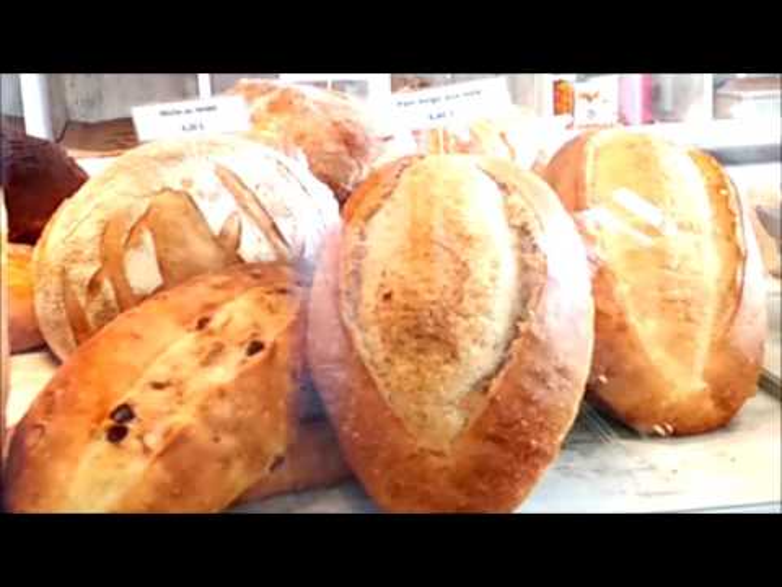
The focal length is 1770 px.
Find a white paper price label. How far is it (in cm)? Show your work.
Pixel: (452, 103)
Edges: (395, 113), (509, 93)
Size in the image = √((509 − 395)² + (113 − 93)²) = 116 px
Physical size ≈ 9.5 cm
Distance = focal length × physical size / size in the image = 1770 × 9.5 / 116 = 145.0 cm
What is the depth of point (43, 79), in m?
1.394
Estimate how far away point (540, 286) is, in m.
1.378
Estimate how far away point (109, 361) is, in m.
1.359
